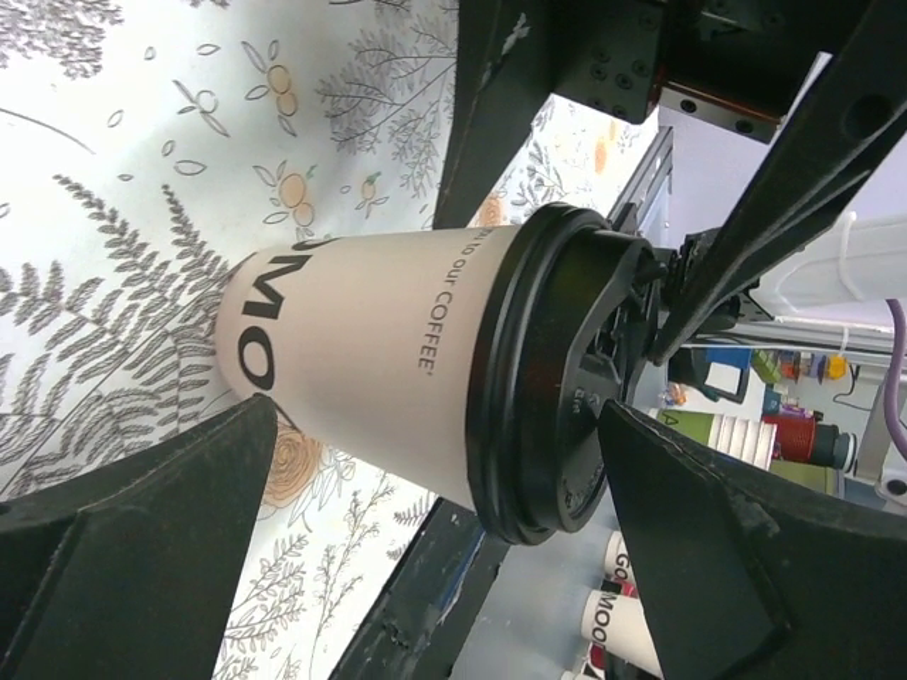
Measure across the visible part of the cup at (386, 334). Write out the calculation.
Real size: about 12.6 cm
Endpoints: (225, 294), (624, 395)
Size in pixels = sqrt((624 - 225)^2 + (395 - 294)^2) = 412 px
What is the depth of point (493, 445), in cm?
11.6
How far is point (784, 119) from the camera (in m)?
0.180
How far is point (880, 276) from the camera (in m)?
0.389
